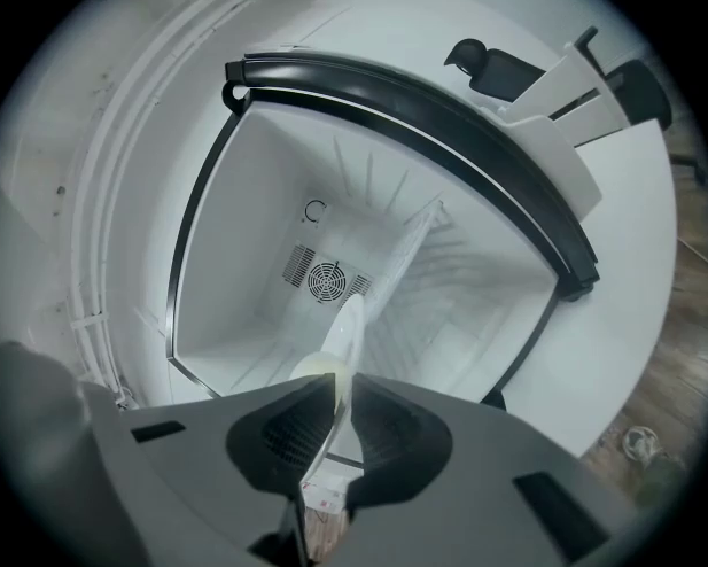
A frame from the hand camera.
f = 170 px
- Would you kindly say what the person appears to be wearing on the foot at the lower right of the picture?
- It looks like a light-coloured shoe.
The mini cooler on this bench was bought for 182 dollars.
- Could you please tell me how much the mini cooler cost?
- 182 dollars
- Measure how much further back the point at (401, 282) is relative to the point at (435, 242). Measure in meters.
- 0.058 m
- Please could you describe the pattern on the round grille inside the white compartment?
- It has rings of dark slots arranged in a circle.
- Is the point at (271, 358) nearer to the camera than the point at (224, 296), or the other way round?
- the point at (224, 296)
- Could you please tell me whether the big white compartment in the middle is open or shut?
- It is open, with its inside in view.
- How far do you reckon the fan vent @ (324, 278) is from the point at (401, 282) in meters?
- 0.160 m
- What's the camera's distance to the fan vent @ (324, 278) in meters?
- 0.353 m
